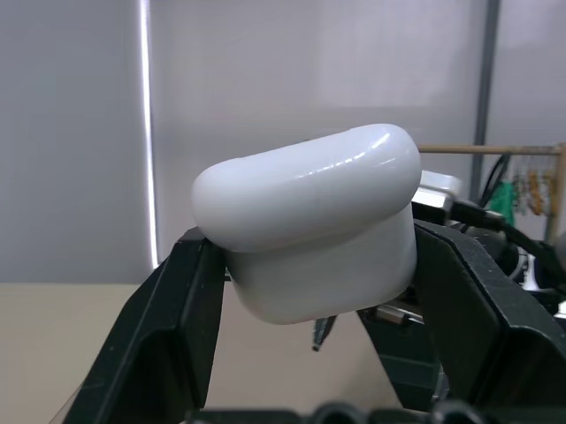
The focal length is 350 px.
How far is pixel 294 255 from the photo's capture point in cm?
8.6

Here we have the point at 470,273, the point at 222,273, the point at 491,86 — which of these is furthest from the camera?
the point at 491,86

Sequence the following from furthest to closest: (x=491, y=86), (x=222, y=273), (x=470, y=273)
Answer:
(x=491, y=86)
(x=222, y=273)
(x=470, y=273)

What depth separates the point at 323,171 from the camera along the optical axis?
0.240 feet

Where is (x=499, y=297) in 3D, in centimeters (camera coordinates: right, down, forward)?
(3.9, 1.5, 6.2)

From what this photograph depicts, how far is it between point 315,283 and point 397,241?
23 mm

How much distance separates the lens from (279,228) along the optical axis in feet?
0.25

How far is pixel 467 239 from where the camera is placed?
3.08 inches

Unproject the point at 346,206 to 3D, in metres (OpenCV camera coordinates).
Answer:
(0.013, -0.002, 0.074)

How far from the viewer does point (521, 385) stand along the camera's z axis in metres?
0.06

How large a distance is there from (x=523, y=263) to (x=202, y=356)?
0.29 meters

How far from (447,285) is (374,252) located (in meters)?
0.02

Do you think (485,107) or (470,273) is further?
(485,107)

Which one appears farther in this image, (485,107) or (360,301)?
(485,107)

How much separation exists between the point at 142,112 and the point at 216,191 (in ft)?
4.09

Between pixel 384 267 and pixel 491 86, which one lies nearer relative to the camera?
pixel 384 267

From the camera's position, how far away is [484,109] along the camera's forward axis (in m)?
1.04

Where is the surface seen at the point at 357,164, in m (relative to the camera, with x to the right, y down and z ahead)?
(0.015, -0.011, 0.073)

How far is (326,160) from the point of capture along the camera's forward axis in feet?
0.24

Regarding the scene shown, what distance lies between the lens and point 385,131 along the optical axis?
77 mm

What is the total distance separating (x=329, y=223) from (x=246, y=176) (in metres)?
0.02

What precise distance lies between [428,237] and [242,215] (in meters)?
0.05

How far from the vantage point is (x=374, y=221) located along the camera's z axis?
3.11 inches
